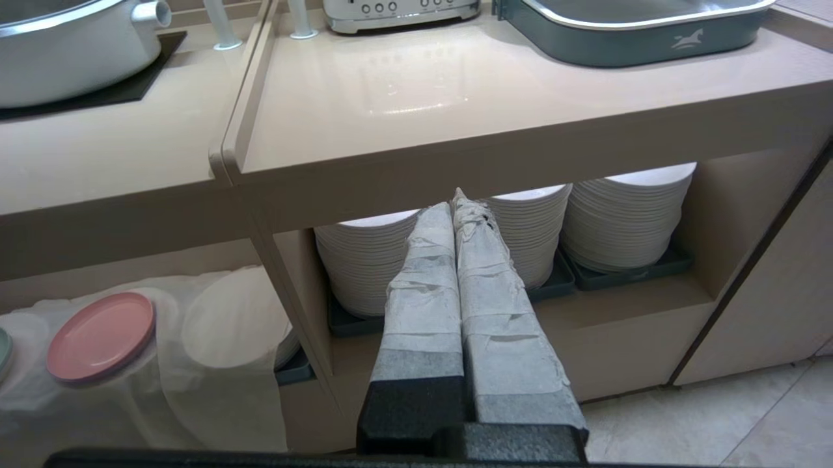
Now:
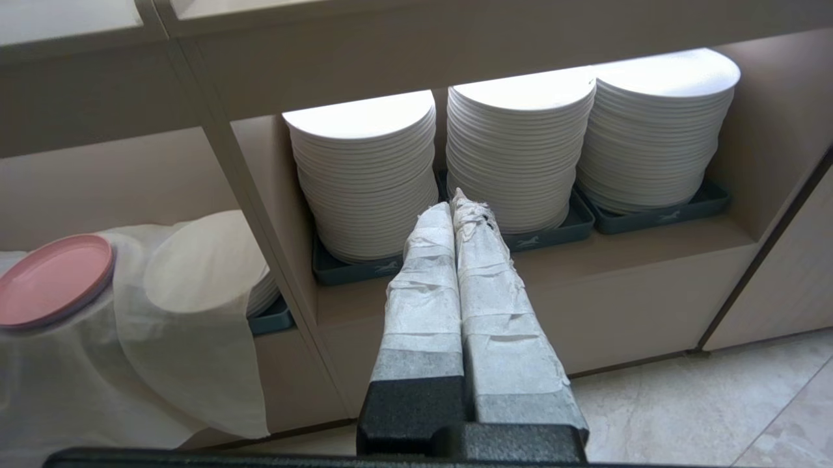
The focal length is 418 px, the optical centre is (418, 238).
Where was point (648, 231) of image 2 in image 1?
[622, 288]
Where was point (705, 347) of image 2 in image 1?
[676, 382]
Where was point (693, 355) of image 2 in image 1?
[666, 389]
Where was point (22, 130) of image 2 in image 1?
[113, 249]
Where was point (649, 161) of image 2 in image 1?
[622, 233]
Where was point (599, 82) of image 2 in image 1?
hidden
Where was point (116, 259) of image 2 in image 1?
[156, 316]
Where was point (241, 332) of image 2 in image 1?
[268, 383]
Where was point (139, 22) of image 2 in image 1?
[212, 177]
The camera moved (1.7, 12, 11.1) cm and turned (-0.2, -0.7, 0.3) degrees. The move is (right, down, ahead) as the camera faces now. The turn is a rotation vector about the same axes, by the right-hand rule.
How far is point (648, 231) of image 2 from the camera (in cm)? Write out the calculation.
In image 1: (622, 288)
Lens distortion: small
With the camera's turn undone = (622, 288) rotated by (0.2, 0.7, -0.3) degrees = (629, 286)
Parallax in y = 286 - 231 = 55 px
Pixels from centre = 286 - 238 = 48 px
Depth = (focal length * move down - pixels from centre * move ahead) / parallax = (418 * 12 - 48 * 11.1) / 55 = (5016 - 532.8) / 55 = 4483.2 / 55 = 81.5 cm
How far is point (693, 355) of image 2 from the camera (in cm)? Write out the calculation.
In image 1: (666, 389)
Lens distortion: small
With the camera's turn undone = (666, 389) rotated by (0.2, 0.7, -0.3) degrees = (673, 387)
Parallax in y = 387 - 355 = 32 px
Pixels from centre = 387 - 238 = 149 px
Depth = (focal length * move down - pixels from centre * move ahead) / parallax = (418 * 12 - 149 * 11.1) / 32 = (5016 - 1653.9) / 32 = 3362.1 / 32 = 105.1 cm
